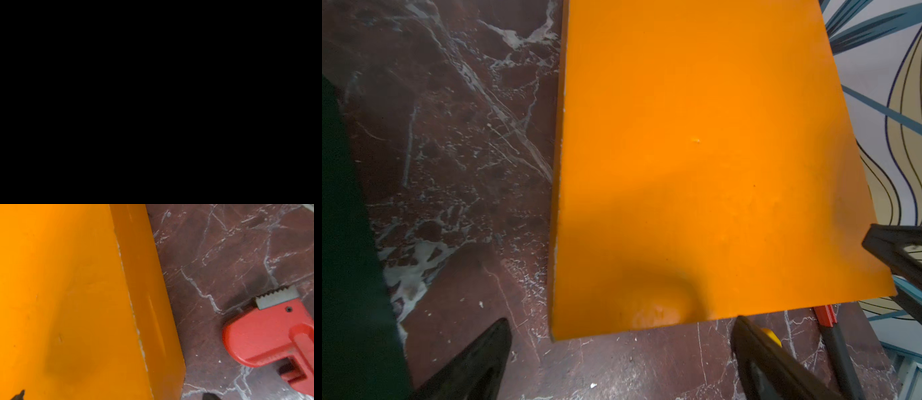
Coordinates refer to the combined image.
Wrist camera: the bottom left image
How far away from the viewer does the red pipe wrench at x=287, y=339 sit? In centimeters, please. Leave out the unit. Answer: 16.6
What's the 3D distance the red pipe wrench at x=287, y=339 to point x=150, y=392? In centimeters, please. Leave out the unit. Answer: 12.4
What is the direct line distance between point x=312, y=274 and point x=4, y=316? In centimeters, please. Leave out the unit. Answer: 23.1
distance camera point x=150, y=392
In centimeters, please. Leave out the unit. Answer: 8.7
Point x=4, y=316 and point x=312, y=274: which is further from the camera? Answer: point x=312, y=274
